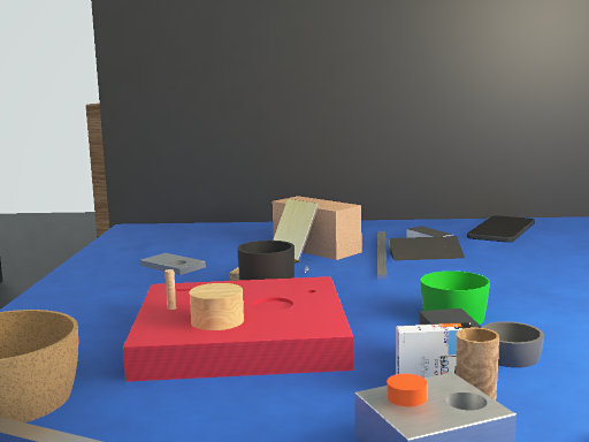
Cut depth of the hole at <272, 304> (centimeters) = 0.4
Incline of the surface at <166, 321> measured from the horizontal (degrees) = 0
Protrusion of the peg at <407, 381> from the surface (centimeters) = 1.2
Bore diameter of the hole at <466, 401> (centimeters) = 2.9
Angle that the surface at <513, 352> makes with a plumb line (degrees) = 5
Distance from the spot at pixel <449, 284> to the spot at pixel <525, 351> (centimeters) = 17.7
